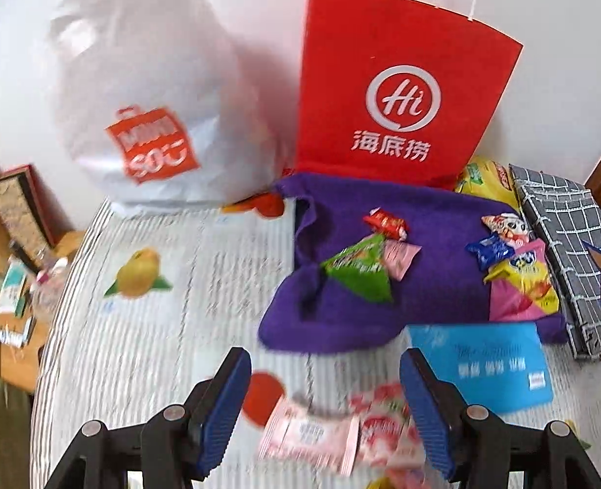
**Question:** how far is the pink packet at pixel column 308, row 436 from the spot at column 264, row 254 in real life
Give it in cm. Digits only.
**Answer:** 19.8

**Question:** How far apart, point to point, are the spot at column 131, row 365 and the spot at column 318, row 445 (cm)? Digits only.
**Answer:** 18.8

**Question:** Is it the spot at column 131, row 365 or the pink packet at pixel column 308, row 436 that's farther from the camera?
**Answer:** spot at column 131, row 365

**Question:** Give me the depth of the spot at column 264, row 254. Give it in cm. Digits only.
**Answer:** 33.5

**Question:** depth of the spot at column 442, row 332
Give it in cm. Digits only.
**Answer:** 21.9

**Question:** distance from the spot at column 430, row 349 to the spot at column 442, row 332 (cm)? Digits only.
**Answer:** 2.1

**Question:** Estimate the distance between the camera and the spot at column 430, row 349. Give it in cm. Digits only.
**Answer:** 20.9

